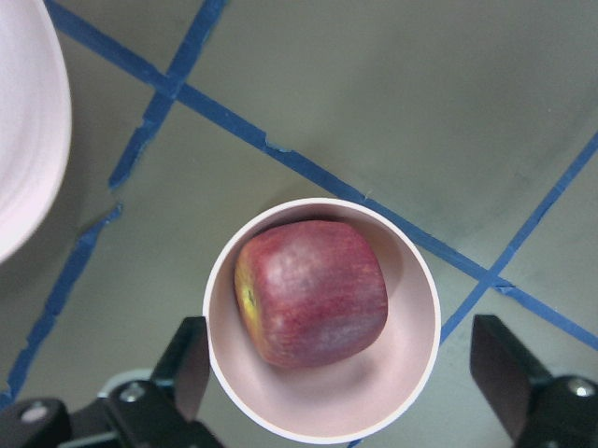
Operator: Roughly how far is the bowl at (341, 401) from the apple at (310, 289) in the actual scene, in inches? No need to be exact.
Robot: 3 inches
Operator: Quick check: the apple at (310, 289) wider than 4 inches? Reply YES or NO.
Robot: NO
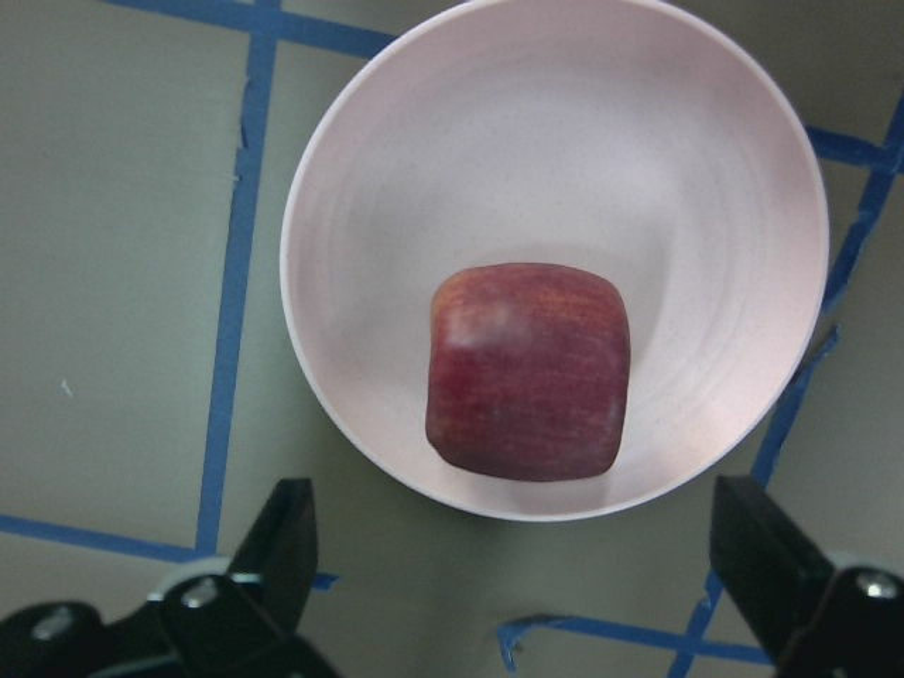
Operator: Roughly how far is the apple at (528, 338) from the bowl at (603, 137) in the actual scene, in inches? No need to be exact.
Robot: 4 inches
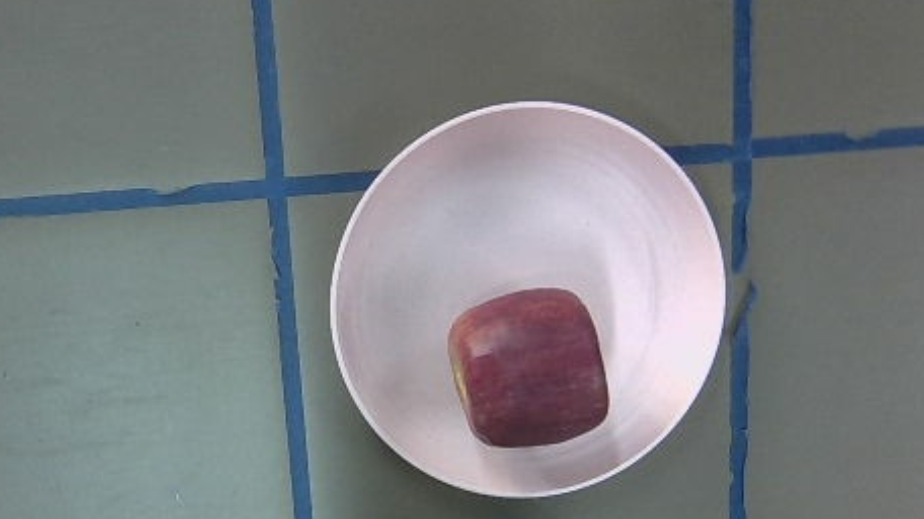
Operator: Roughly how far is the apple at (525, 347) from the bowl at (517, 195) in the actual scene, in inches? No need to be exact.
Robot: 4 inches
